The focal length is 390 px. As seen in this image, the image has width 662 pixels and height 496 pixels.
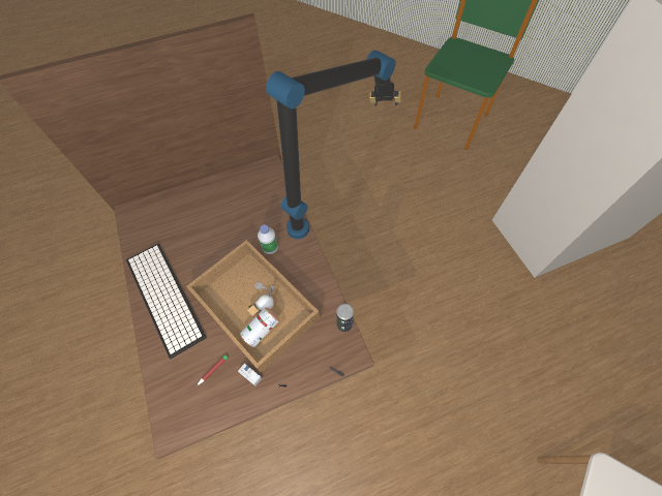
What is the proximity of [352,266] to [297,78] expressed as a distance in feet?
4.532

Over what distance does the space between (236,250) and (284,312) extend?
281 mm

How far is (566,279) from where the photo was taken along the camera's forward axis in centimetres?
217.2

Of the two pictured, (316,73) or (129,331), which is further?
(129,331)

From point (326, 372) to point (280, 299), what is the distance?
0.298 meters

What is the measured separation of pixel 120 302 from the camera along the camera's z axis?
7.048ft

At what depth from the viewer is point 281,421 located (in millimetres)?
1842

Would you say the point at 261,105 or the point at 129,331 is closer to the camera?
the point at 261,105

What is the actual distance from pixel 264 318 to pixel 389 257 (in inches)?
46.02

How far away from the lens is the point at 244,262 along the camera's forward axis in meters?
1.438

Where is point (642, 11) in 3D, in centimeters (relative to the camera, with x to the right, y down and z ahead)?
(98.2, -74.4, 122.3)

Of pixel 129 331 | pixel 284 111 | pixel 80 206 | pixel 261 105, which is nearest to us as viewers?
pixel 284 111

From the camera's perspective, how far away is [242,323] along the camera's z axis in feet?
4.346

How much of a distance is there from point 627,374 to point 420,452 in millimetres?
1111

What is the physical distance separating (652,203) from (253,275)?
6.034 feet

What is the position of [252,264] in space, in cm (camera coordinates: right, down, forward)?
(-28.9, 5.9, 143.5)

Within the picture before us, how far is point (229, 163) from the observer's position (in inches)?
64.10

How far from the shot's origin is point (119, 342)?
6.688ft

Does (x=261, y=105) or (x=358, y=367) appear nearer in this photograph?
(x=358, y=367)

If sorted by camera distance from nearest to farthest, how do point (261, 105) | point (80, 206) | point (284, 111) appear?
point (284, 111)
point (261, 105)
point (80, 206)

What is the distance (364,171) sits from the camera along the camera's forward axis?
8.441 ft

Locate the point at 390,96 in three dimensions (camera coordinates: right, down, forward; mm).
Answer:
(206, -524, 1343)

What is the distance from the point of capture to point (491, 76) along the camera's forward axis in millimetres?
2317
